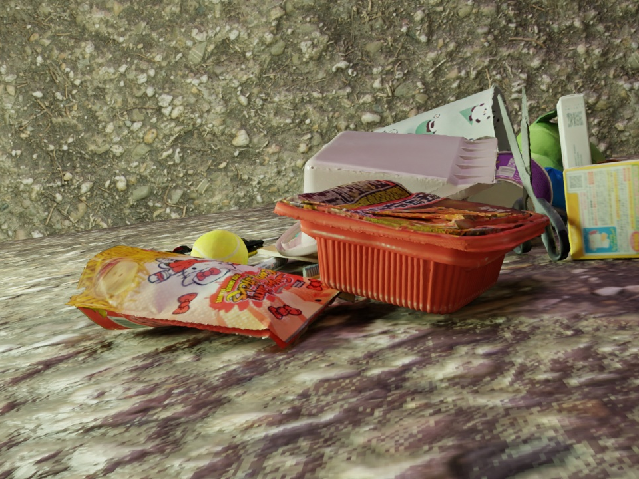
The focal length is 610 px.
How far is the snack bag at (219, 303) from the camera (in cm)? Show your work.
Edge pixels: (79, 278), (320, 312)
True span ≈ 19.8 cm
Span in the image = √((320 - 79)² + (312 - 278)²) = 243 px
Distance from the camera = focal length · true span / span in the image = 610 · 19.8 / 243 = 49.7 cm
